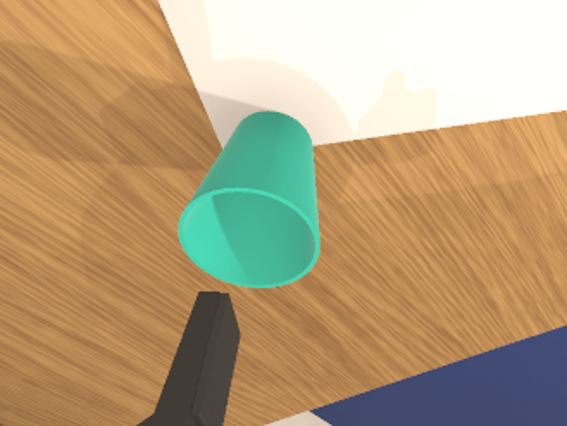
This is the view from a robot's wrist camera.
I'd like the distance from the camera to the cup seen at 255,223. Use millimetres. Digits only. 387
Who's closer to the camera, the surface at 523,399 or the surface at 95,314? surface at 95,314
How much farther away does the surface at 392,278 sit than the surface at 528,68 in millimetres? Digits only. 160
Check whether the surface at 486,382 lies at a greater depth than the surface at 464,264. Yep.
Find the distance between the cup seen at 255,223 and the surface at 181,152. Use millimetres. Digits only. 89
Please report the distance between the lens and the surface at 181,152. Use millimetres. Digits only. 422
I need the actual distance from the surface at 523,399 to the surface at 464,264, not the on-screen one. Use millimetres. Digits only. 1665
